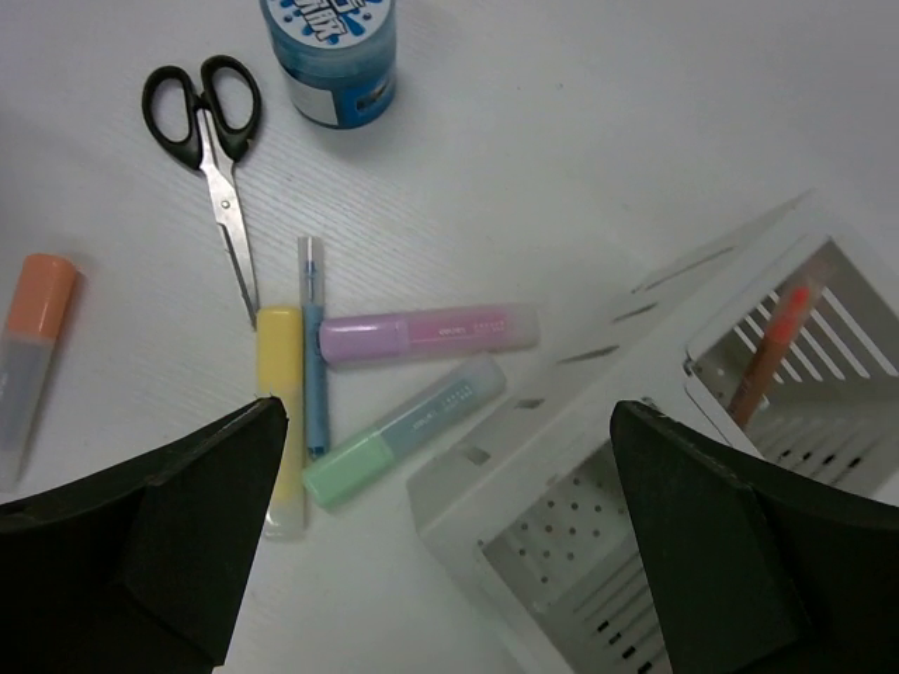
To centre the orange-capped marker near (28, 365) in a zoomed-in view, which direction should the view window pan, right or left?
left
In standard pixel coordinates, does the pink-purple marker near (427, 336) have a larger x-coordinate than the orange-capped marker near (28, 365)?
yes
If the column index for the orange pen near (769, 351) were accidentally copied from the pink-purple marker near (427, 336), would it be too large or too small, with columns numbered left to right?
too small
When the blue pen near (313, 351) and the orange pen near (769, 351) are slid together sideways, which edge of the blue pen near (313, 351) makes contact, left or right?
right
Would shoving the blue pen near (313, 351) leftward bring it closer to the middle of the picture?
no
